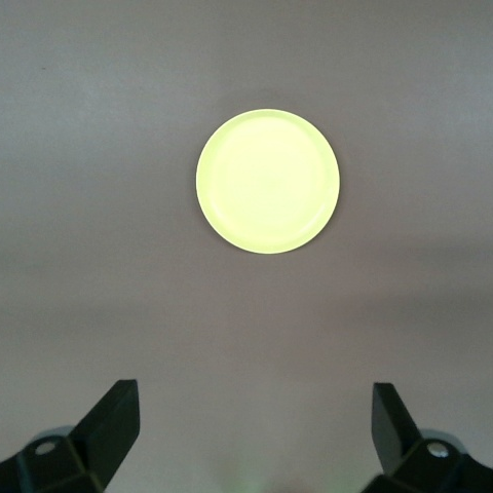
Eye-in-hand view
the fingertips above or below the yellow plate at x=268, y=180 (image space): Below.
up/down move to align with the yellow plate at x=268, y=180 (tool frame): Up by 11 cm.
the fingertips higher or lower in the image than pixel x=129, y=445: Higher.
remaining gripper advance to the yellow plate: 38 cm.
